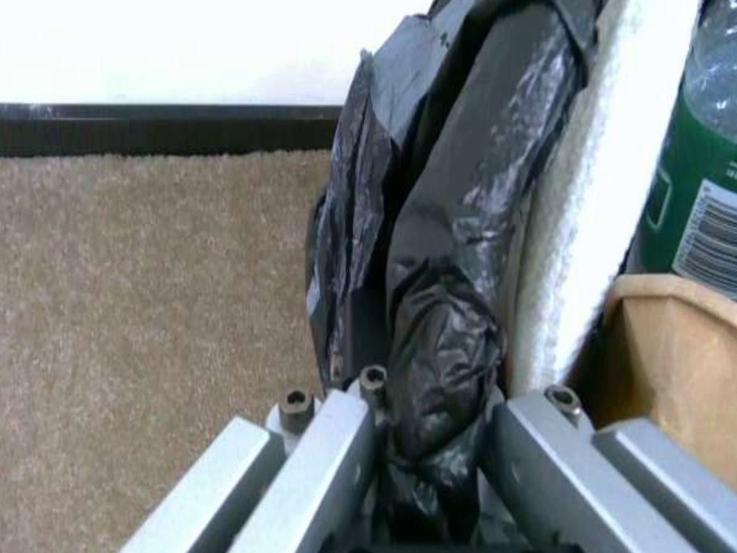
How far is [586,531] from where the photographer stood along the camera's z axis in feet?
0.22

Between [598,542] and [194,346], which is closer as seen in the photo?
[598,542]

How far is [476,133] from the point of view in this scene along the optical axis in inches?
3.56

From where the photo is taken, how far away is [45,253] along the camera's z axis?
343mm

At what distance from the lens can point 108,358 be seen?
33.7cm

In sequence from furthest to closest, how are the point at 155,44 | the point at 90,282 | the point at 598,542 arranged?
the point at 90,282 → the point at 155,44 → the point at 598,542

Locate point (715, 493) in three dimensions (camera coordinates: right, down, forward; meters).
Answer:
(0.062, 0.029, 0.070)

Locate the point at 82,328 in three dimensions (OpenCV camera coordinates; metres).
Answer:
(-0.249, 0.034, 0.337)

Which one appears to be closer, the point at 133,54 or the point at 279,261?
the point at 133,54

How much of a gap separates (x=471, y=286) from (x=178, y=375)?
0.33 m

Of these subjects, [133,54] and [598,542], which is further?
[133,54]

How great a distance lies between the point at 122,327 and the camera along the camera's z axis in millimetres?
345

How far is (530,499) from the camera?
0.268 feet

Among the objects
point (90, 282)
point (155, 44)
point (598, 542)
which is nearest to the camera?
point (598, 542)

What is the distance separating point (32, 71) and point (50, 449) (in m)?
0.23

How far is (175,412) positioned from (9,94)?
0.24 meters

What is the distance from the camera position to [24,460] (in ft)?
1.01

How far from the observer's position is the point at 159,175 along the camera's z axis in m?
0.38

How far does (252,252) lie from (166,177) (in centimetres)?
10.0

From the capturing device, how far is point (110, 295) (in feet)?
1.14

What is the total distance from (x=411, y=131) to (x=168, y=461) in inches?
12.53

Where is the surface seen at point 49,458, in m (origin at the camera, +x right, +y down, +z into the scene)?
(-0.259, 0.111, 0.311)

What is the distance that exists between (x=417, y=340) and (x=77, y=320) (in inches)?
14.36
